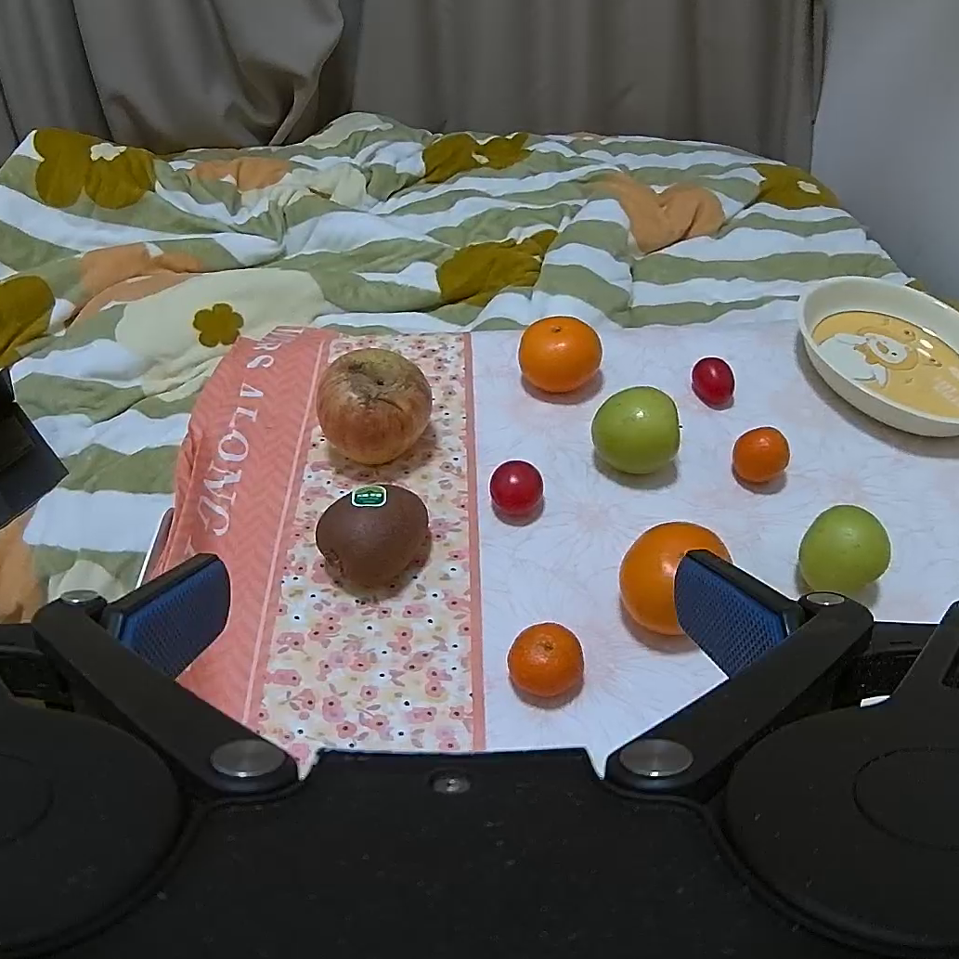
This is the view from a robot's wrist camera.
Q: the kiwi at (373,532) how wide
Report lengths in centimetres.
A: The kiwi at (373,532) measures 6.0 cm across.
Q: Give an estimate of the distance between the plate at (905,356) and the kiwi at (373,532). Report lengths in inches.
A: Going straight from the plate at (905,356) to the kiwi at (373,532) covers 18.2 in.
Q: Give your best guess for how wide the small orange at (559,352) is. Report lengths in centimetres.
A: A gripper closing on the small orange at (559,352) needs an opening of about 5.7 cm.
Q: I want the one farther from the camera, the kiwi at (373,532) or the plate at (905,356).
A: Seen from the camera, of the kiwi at (373,532) and the plate at (905,356) the further one is the plate.
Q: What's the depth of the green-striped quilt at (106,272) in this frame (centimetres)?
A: The depth of the green-striped quilt at (106,272) is 94.4 cm.
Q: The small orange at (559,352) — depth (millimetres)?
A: From the lens, the small orange at (559,352) is about 465 mm away.
